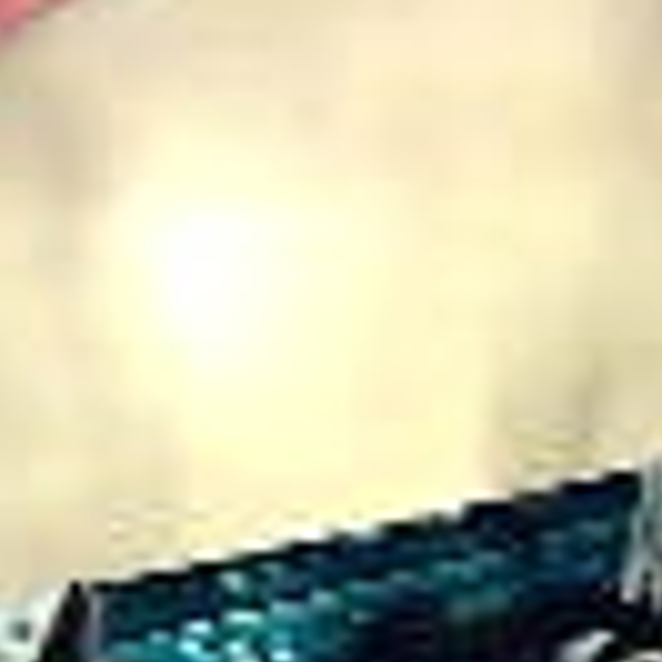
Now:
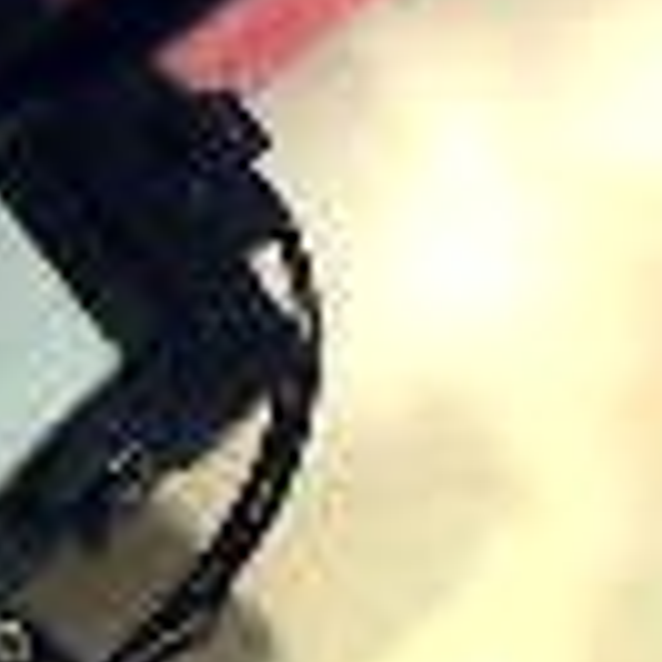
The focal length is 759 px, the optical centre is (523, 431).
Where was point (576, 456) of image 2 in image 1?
[105, 162]
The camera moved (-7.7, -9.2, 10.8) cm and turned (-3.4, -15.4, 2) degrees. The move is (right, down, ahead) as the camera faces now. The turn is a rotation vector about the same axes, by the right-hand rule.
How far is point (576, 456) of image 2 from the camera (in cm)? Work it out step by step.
In image 1: (105, 162)
Lens distortion: too large to triangulate
Depth by eye ~ 11.2 cm
